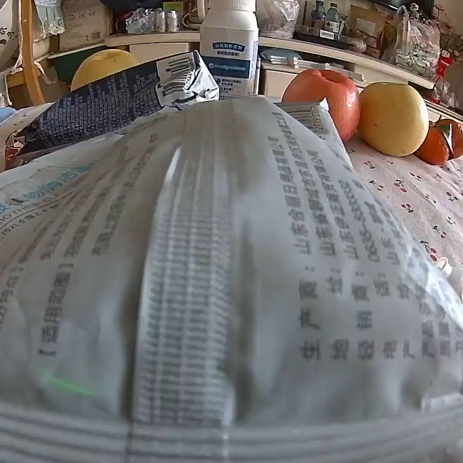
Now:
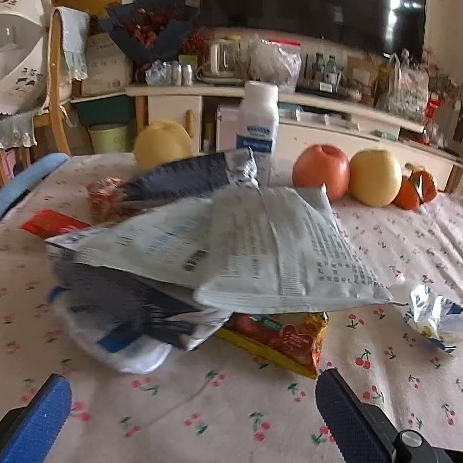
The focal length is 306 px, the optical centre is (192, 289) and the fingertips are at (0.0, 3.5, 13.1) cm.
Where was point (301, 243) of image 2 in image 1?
[248, 202]
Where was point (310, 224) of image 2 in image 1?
[290, 155]
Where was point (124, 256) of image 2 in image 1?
out of view
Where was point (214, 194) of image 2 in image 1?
[132, 125]
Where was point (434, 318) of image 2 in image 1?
out of view
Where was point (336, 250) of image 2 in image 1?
[359, 214]
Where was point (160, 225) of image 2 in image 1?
[15, 186]
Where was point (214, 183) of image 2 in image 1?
[139, 109]
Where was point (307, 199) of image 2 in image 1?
[293, 114]
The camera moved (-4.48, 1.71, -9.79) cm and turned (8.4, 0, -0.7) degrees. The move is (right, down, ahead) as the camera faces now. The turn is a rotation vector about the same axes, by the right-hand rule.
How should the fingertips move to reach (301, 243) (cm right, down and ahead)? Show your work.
In image 1: (248, 202)
Lens distortion: too large to triangulate
Depth ≈ 14.0 cm
Right of the camera ≈ 5.3 cm
Down from the camera ≈ -2.2 cm
From the fingertips = (right, down, depth) - fingertips = (5.3, -2.2, 14.0) - (0.0, 3.5, 13.1) = (5.3, -5.7, 0.9) cm
If I closed now, would that point be between the fingertips? no
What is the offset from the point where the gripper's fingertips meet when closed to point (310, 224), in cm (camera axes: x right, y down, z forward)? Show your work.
In image 1: (290, 155)
Lens distortion: too large to triangulate
Depth ≈ 15.1 cm
Right of the camera ≈ 6.3 cm
Down from the camera ≈ -3.5 cm
From the fingertips = (right, down, depth) - fingertips = (6.3, -3.5, 15.1) - (0.0, 3.5, 13.1) = (6.3, -7.0, 2.0) cm
If I closed now, would that point be between the fingertips? no
